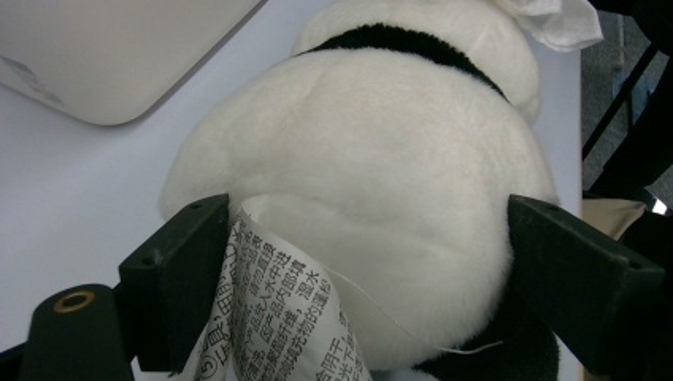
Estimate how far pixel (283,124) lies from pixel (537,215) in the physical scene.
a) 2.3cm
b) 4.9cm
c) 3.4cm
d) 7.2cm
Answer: d) 7.2cm
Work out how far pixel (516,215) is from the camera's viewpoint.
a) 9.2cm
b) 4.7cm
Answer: a) 9.2cm
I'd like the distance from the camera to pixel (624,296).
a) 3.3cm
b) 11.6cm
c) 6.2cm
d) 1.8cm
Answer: c) 6.2cm
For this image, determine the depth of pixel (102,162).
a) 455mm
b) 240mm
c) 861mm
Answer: b) 240mm
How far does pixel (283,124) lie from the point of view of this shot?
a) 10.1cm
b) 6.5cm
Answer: a) 10.1cm
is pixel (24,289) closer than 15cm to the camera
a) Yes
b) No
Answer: b) No
